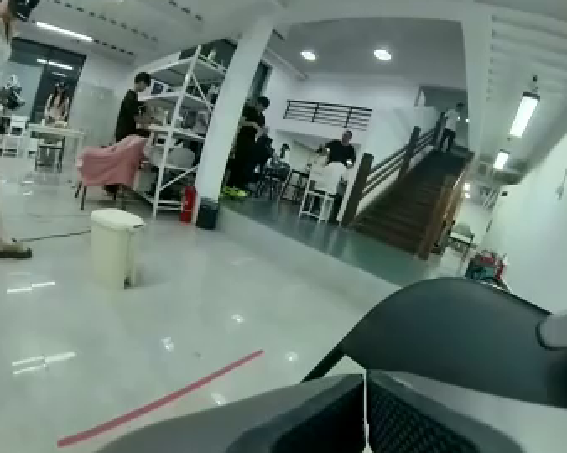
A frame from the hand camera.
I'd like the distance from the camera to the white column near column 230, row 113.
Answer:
3111 mm or so.
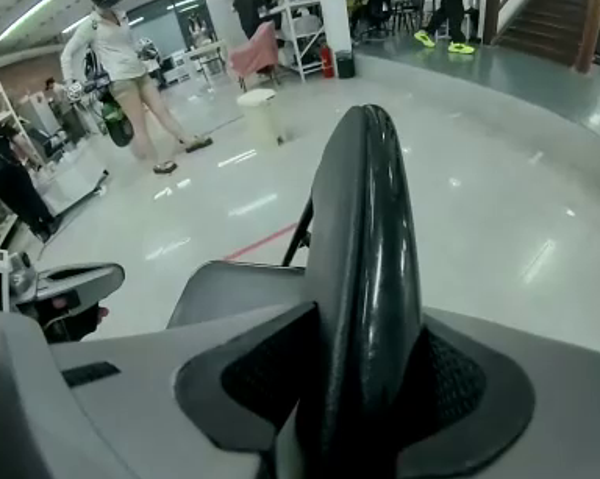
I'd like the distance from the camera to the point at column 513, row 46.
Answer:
1605 mm or so.
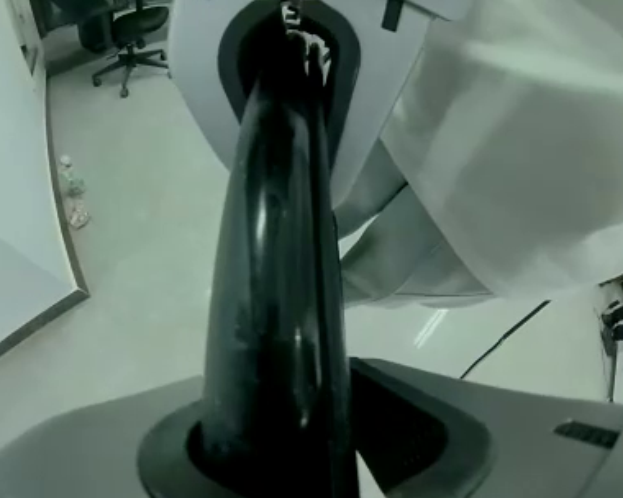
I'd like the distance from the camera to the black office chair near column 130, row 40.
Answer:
1180 mm or so.
